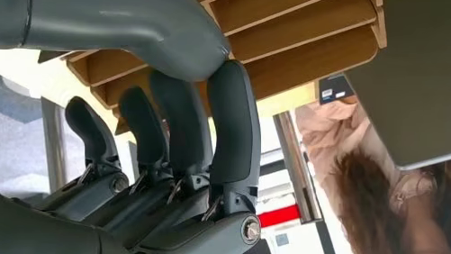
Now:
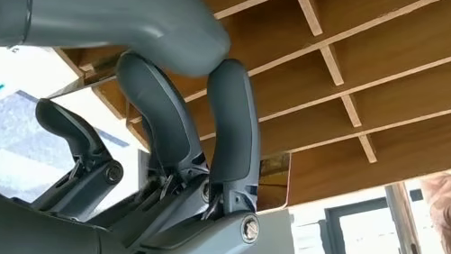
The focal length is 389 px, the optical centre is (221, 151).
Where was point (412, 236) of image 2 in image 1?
[303, 181]
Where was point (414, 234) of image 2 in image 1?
[304, 179]
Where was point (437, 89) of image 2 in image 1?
[277, 35]
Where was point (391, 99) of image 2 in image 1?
[250, 42]
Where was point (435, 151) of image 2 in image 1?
[281, 78]
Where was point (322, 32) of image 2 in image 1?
out of view
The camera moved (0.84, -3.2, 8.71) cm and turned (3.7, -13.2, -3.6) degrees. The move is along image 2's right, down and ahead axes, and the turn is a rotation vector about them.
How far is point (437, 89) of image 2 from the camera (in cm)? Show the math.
Same point in image 1: (277, 35)
Lens distortion: small
Without the rotation = (277, 35) rotated by (-3.7, 13.2, 3.6) degrees = (378, 62)
Shift in x = 378 - 437 = -59 px
Pixels from centre = 378 - 221 = 157 px
Depth = (focal length * move right - pixels from centre * move ahead) / shift = (389 * 0.84 - 157 * 8.71) / (-59) = (326.76 - 1367.47) / (-59) = -1040.71 / (-59) = 17.6 cm
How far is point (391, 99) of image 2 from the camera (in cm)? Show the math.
Same point in image 1: (250, 42)
Lens distortion: small
Without the rotation = (250, 42) rotated by (-3.7, 13.2, 3.6) degrees = (348, 69)
Shift in x = 348 - 391 = -43 px
Pixels from centre = 348 - 221 = 127 px
Depth = (focal length * move right - pixels from centre * move ahead) / shift = (389 * 0.84 - 127 * 8.71) / (-43) = (326.76 - 1106.17) / (-43) = -779.41 / (-43) = 18.1 cm
